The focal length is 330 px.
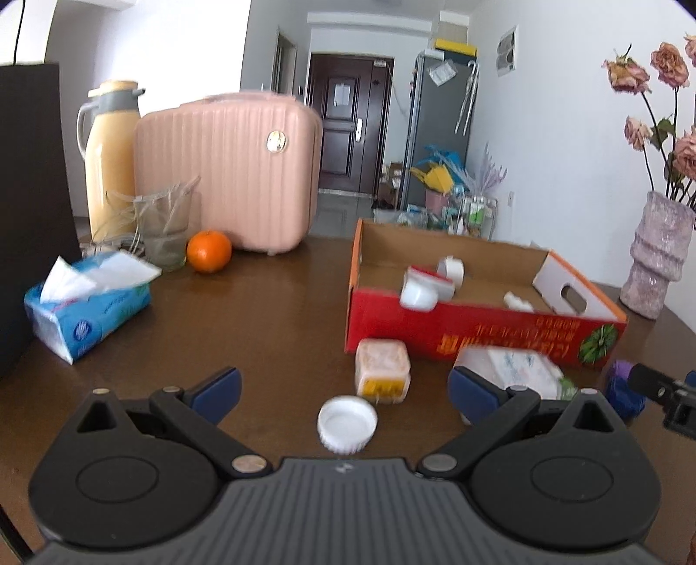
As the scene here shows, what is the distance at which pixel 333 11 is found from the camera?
10.391 ft

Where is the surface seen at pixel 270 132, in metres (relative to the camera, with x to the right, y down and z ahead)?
(-0.102, -0.216, 0.401)

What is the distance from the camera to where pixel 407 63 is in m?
3.701

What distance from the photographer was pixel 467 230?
6.570ft

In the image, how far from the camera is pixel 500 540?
0.036 metres

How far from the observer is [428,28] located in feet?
10.498

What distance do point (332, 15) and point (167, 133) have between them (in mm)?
4502

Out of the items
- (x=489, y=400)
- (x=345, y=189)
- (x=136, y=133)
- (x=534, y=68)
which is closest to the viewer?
(x=489, y=400)

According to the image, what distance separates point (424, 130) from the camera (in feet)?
8.757

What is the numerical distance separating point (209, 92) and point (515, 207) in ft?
8.164

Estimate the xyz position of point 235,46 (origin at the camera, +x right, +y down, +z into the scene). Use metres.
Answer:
(-0.899, -1.996, 2.006)

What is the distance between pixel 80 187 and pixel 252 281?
3.488 meters

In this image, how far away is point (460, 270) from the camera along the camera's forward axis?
1.388 ft

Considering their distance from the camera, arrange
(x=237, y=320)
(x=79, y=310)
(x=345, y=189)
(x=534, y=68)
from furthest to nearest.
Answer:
(x=345, y=189) > (x=534, y=68) > (x=237, y=320) > (x=79, y=310)

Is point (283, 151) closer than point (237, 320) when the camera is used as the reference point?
No

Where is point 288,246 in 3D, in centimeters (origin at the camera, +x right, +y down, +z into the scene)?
(-8.6, -6.6, 48.5)

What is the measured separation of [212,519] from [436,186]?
2.721m

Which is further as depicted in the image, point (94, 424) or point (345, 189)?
point (345, 189)

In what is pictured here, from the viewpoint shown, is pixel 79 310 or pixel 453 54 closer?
pixel 79 310

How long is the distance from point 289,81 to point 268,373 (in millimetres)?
4159

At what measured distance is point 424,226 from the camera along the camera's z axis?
2.613 metres

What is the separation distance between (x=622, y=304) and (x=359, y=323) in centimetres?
59.2

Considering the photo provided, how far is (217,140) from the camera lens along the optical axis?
1.331 feet
